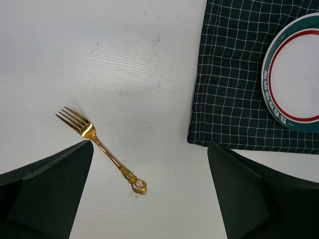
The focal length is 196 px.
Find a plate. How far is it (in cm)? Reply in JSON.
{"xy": [294, 74], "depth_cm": 33.8}
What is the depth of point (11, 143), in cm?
31.5
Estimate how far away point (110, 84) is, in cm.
31.5
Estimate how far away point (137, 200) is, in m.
0.35
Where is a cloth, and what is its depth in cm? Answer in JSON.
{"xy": [234, 74], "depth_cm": 32.8}
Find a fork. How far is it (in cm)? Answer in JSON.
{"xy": [88, 131], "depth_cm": 32.3}
